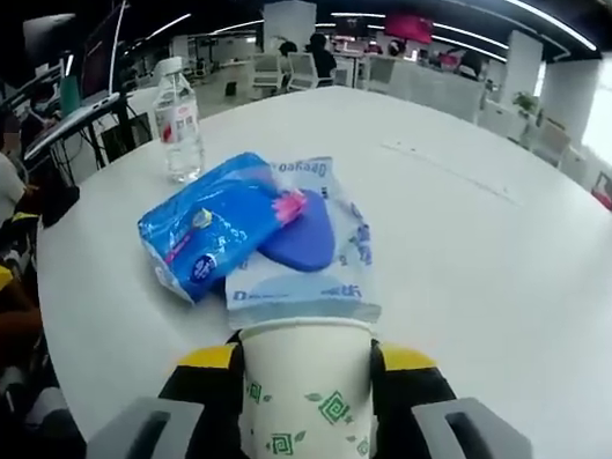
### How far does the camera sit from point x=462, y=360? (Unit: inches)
5.6 in.

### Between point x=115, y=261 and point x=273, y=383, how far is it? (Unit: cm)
About 23.2 cm, straight-line.

